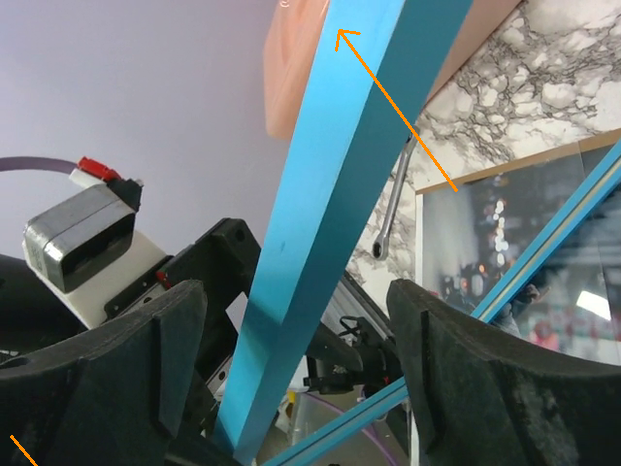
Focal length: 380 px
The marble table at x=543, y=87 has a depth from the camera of 15.3 inches.
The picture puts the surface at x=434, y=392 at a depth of 3.8 inches.
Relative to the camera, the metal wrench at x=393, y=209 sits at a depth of 25.1 inches.
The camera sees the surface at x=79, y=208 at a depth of 6.7 inches.
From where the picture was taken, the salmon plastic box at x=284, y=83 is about 20.7 inches away.
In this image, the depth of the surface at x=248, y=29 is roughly 26.2 inches.
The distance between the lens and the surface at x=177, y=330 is 4.5 inches.
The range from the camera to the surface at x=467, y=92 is 19.4 inches.
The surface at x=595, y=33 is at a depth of 13.5 inches.
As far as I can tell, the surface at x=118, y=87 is 25.0 inches from the camera.
